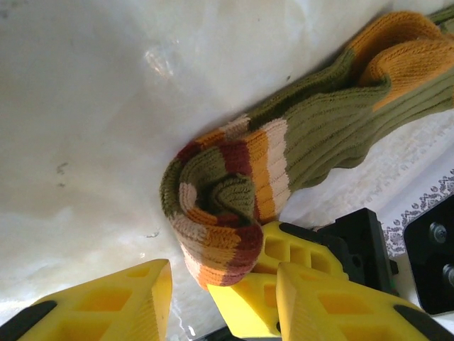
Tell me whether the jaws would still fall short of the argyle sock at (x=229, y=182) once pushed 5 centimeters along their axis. no
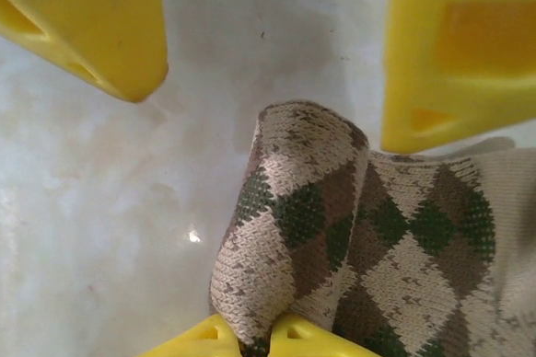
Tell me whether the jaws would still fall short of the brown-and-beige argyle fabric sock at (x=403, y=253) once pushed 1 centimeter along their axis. yes
